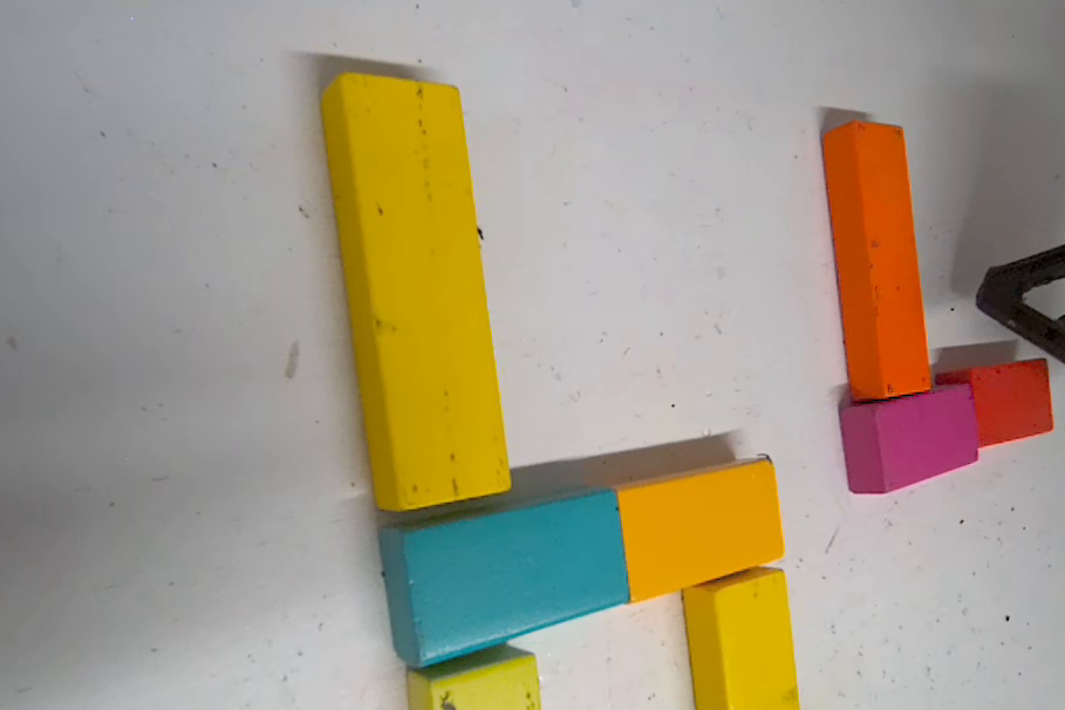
The real width of the yellow block @ [394, 122] is roughly 3 cm.
The teal block @ [487, 577] has a width of 3 cm.
At full length, the teal block @ [487, 577] measures close to 6 cm.
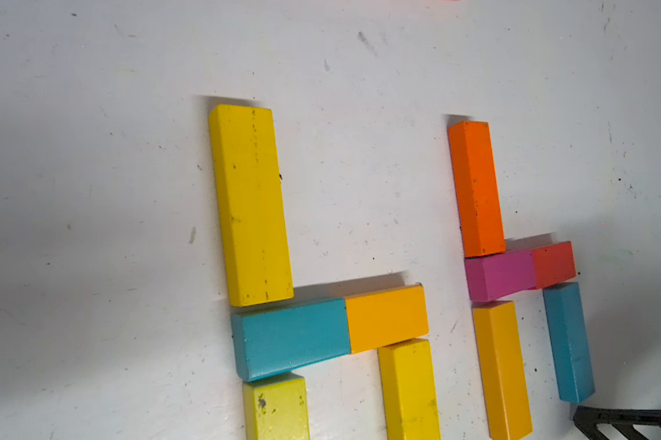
The real width of the teal rectangular block @ [283, 338] is roughly 3 cm.
